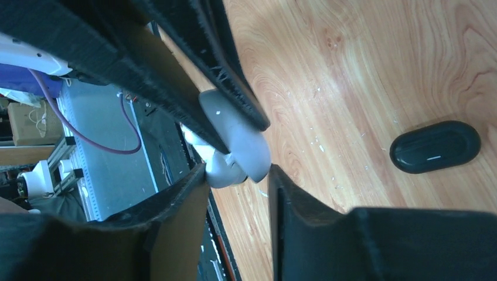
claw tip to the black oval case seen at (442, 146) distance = 18.6 centimeters.
